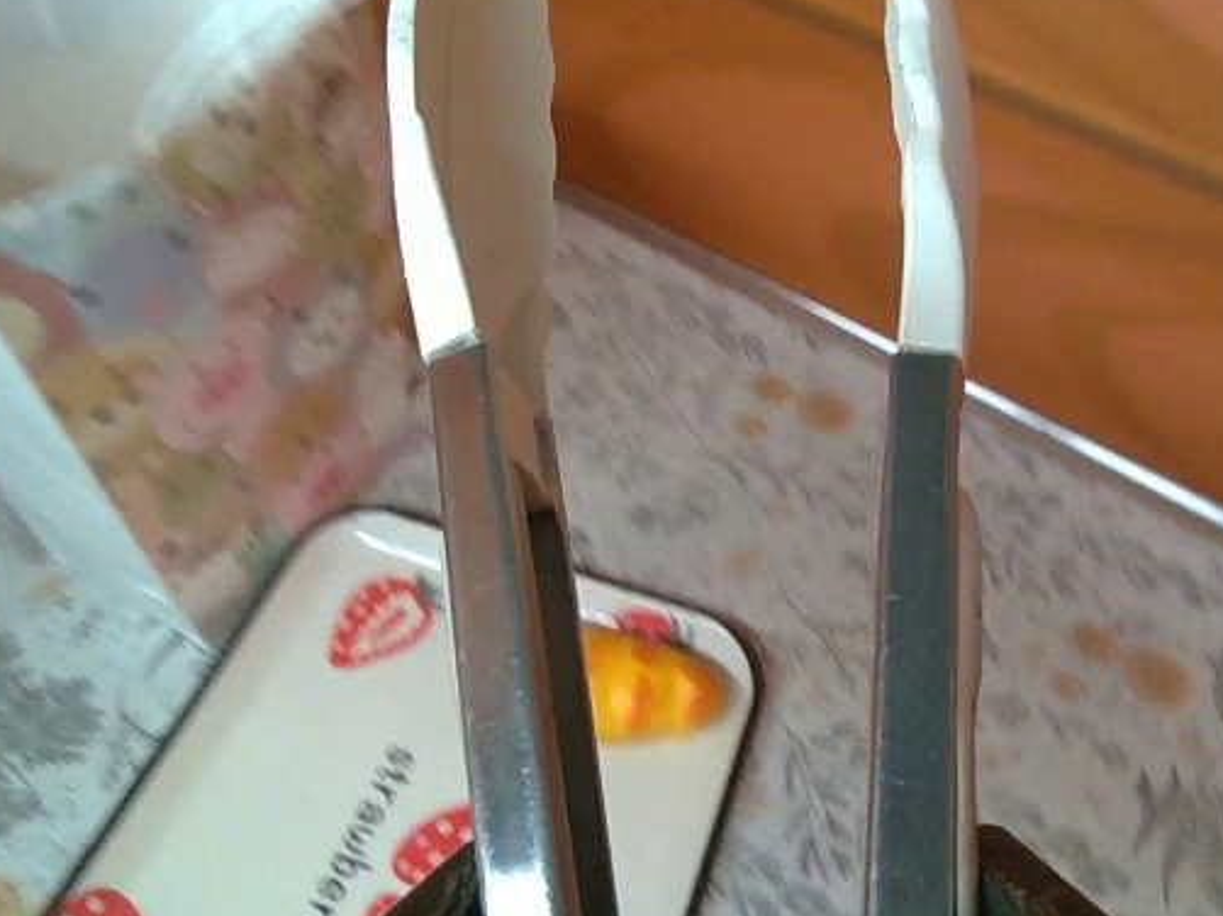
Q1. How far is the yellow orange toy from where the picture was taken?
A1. 46 cm

